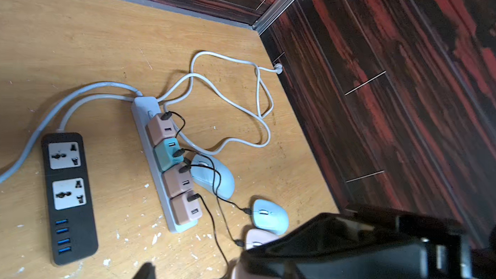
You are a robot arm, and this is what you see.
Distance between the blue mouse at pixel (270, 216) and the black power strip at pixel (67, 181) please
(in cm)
Around 37.8 cm.
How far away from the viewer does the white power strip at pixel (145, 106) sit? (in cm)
Around 42.8 cm.
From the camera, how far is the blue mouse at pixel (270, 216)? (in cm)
Around 50.1 cm.
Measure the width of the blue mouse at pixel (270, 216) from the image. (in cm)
Around 5.6 cm.
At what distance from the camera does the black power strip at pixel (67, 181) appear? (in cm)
Around 31.1 cm.
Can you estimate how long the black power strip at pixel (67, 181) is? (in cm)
Around 15.6 cm.
